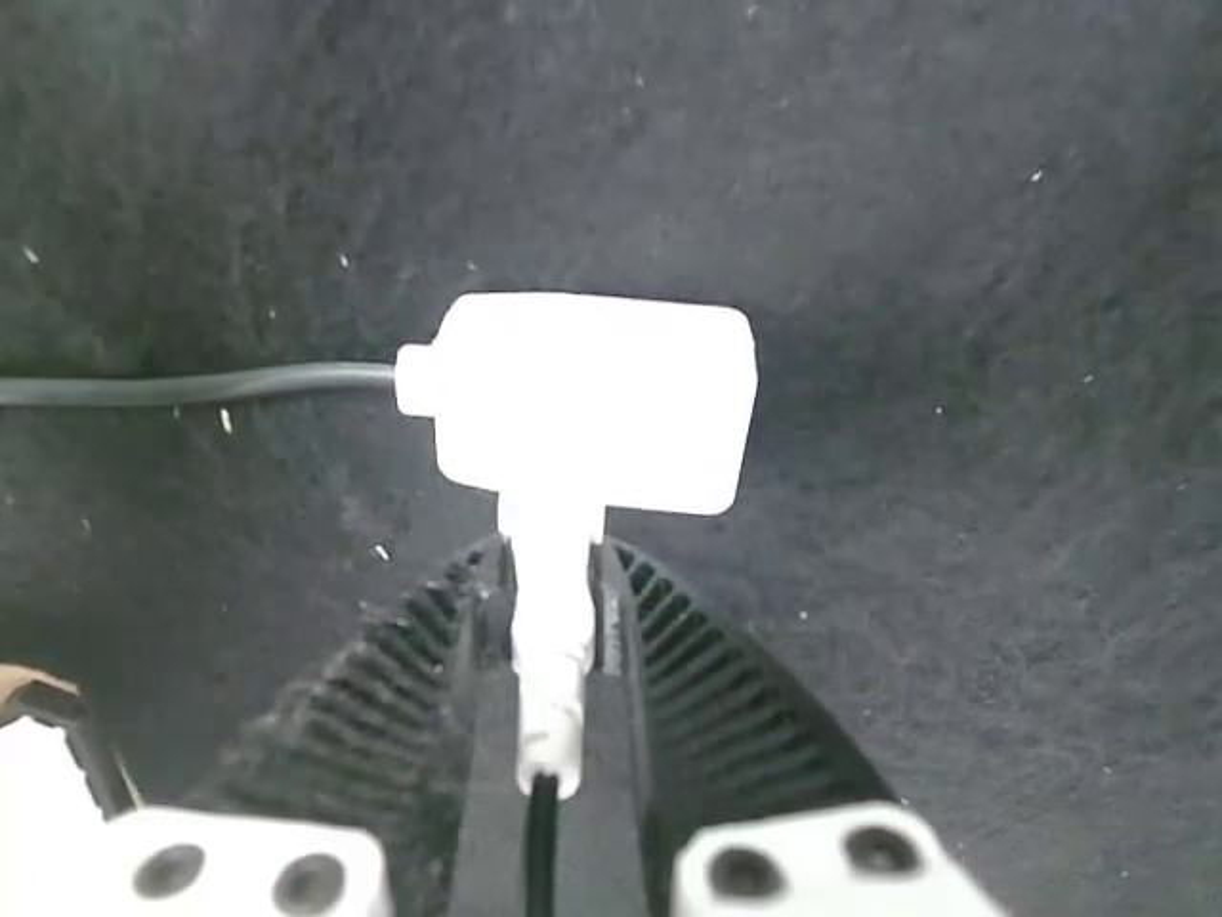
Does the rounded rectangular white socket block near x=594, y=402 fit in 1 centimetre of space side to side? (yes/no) No.
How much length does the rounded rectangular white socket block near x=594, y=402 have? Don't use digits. Five centimetres.
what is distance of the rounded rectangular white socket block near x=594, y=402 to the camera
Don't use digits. Twelve centimetres.
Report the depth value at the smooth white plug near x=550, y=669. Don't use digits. Twelve centimetres.
